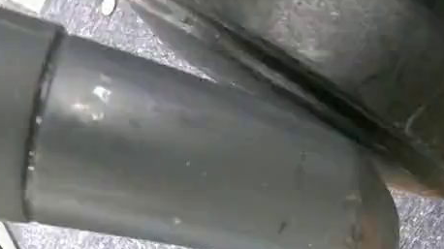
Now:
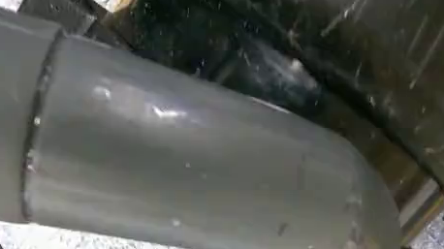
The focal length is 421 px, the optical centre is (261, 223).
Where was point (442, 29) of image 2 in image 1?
out of view
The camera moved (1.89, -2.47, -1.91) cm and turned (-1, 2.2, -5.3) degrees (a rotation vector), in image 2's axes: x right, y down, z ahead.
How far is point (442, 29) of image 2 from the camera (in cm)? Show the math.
Same point in image 1: out of view, so can't triangulate
Estimated depth: about 7.0 cm
